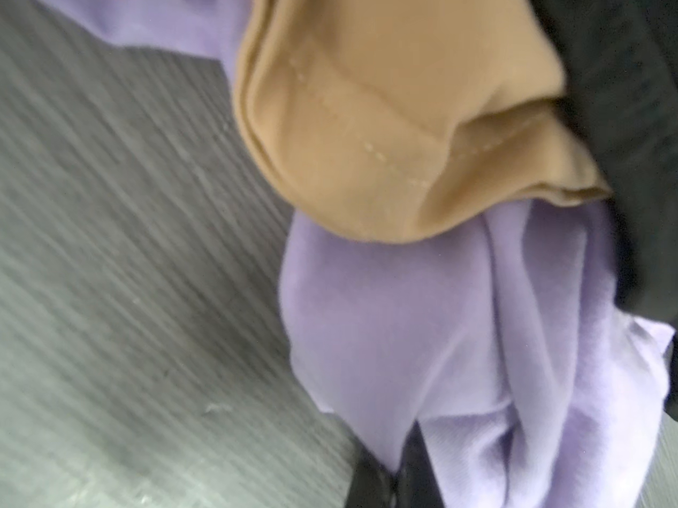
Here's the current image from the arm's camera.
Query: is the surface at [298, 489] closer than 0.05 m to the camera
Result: No
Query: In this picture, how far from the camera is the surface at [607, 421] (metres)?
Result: About 0.084 m
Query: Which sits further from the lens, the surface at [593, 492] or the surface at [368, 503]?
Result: The surface at [593, 492]
